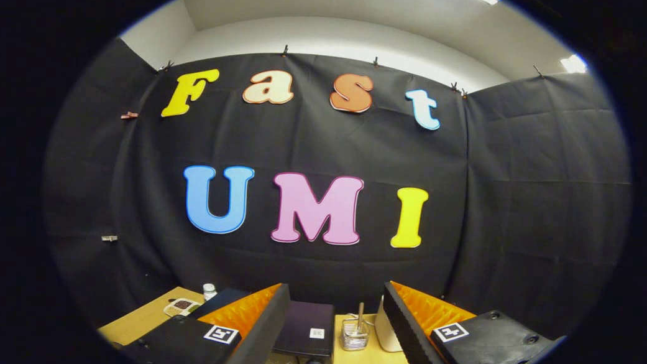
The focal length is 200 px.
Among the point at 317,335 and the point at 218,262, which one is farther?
the point at 218,262

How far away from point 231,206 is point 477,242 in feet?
3.94

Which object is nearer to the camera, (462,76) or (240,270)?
(240,270)

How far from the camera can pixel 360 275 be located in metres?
0.81

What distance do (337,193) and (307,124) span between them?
361 mm

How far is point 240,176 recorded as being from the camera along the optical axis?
0.81m

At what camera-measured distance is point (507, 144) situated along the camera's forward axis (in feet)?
2.36

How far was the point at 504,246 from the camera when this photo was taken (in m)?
0.64

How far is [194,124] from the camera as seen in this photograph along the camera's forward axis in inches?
31.43

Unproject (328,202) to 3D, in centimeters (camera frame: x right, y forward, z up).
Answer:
(2.0, 82.6, -9.5)

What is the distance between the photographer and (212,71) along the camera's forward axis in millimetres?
827

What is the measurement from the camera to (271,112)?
84.1 centimetres

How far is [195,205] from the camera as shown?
0.77 meters

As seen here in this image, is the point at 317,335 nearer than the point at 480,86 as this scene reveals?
Yes

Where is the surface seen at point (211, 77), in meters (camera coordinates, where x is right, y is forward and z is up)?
(-0.605, 0.826, 0.652)

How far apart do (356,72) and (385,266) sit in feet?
3.61

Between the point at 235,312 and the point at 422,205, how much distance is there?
36.76 inches
